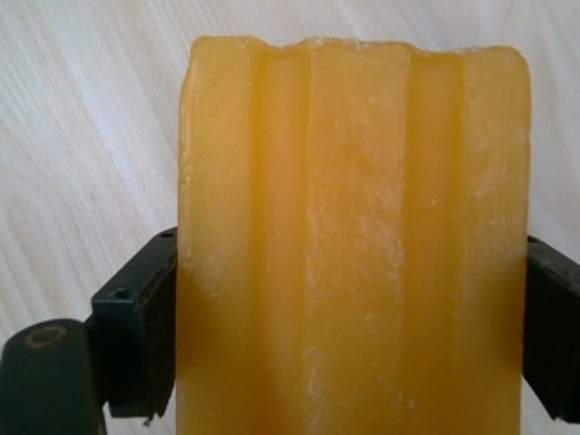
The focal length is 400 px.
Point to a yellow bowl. I can't spot any yellow bowl.
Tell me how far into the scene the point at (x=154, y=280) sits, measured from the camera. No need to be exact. roughly 3 inches
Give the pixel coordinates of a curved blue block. I can't answer that: there isn't a curved blue block in the photo.
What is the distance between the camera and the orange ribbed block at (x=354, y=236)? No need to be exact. roughly 3 inches
